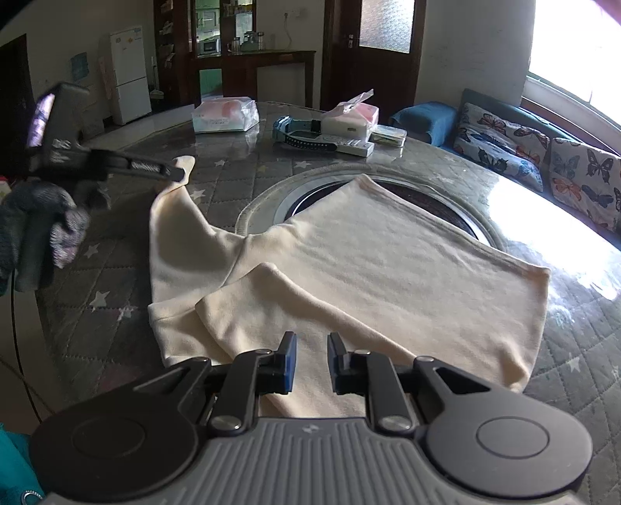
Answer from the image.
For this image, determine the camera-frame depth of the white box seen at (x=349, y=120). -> About 46.1 centimeters.
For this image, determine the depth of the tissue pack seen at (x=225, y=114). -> About 51.4 centimeters.
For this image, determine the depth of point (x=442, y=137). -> About 141.7 centimeters.
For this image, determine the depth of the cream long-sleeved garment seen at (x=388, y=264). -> About 28.1 centimeters.
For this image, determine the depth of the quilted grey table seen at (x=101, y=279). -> About 24.9 centimeters.
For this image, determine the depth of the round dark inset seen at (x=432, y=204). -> About 37.5 centimeters.
